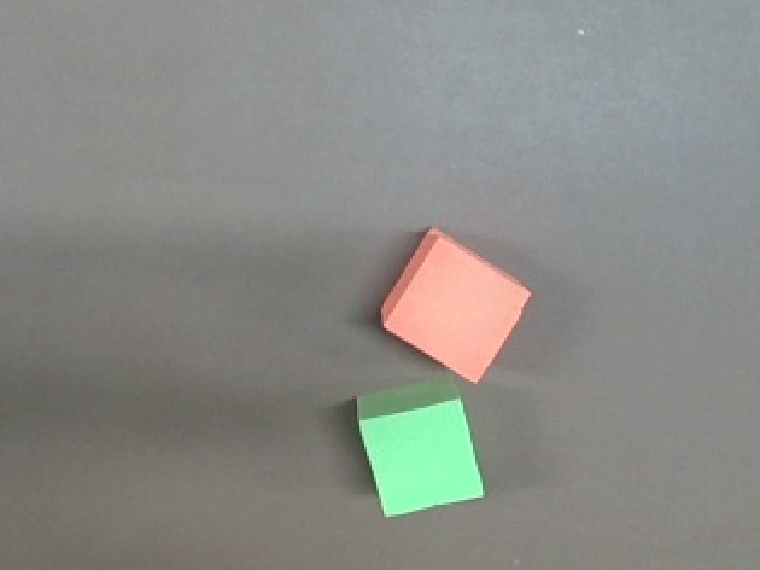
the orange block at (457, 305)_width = 6.6 centimetres
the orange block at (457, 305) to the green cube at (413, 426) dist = 7.3 centimetres
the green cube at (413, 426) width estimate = 5.7 centimetres
